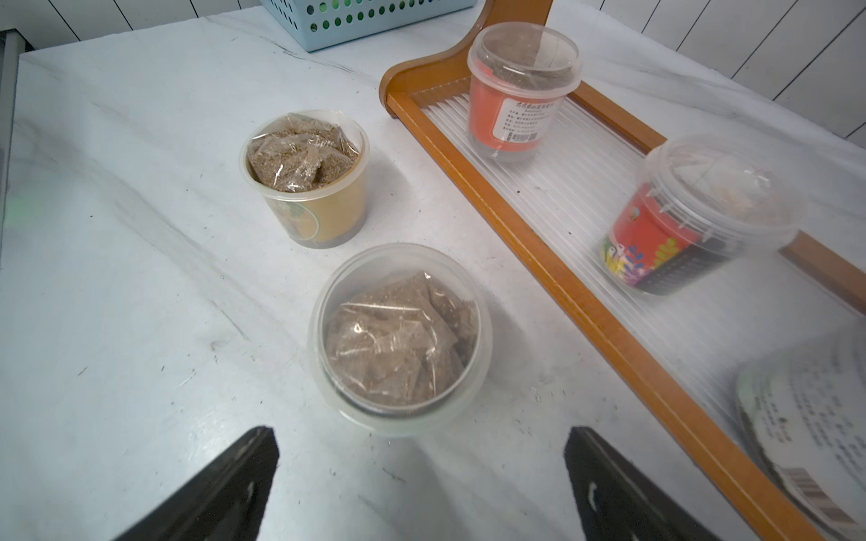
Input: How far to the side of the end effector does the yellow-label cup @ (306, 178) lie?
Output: 71 mm to the left.
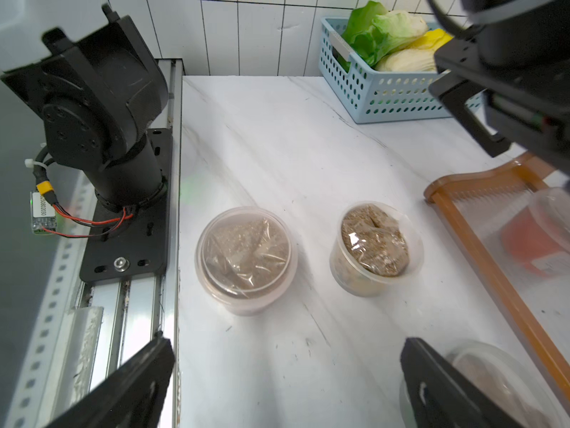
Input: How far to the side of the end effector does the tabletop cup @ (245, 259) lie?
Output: 35 mm to the left.
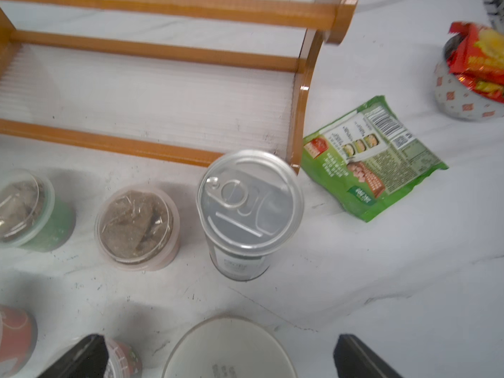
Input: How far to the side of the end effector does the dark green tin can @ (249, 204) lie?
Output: 17 mm to the right.
